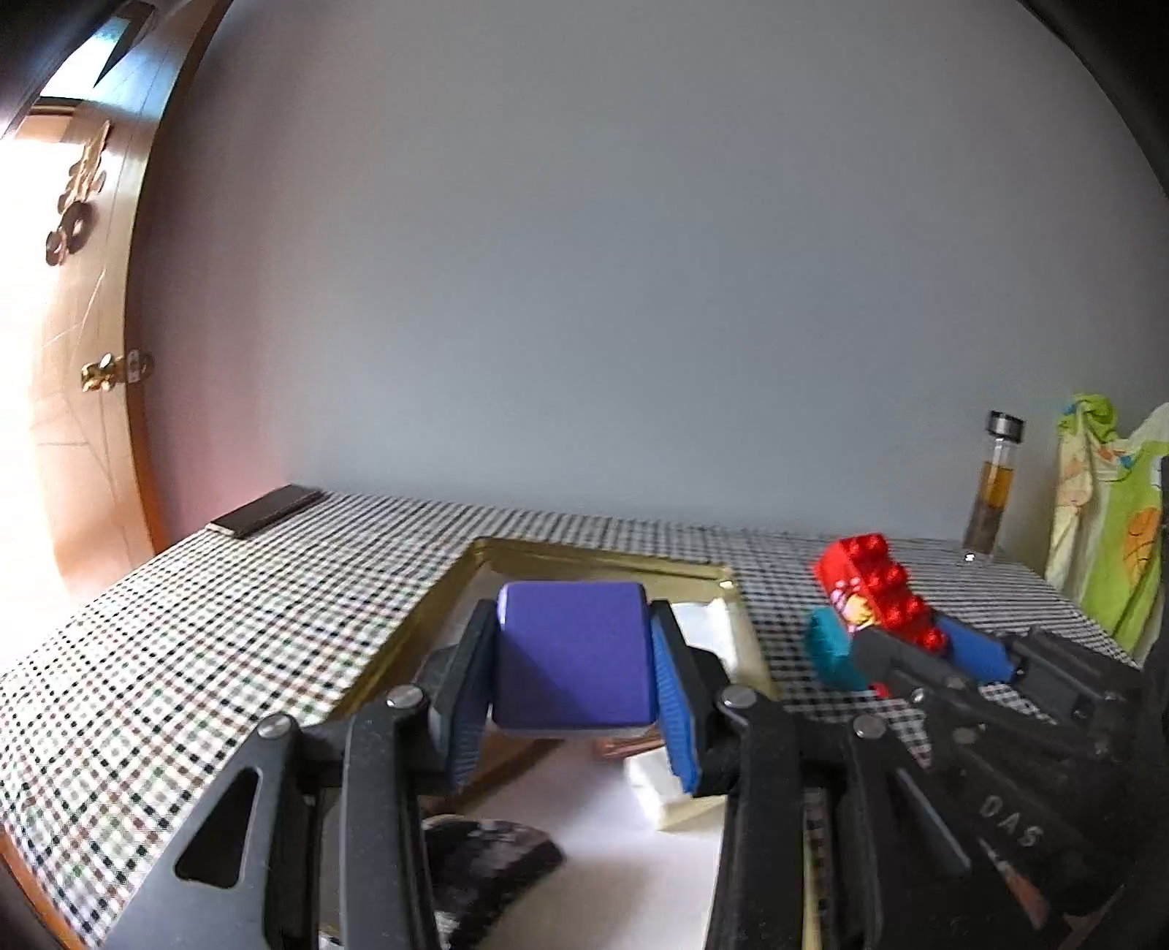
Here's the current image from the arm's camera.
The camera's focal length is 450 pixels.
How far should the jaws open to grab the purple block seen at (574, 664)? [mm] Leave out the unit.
37
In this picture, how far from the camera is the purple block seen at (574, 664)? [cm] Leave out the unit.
10.0
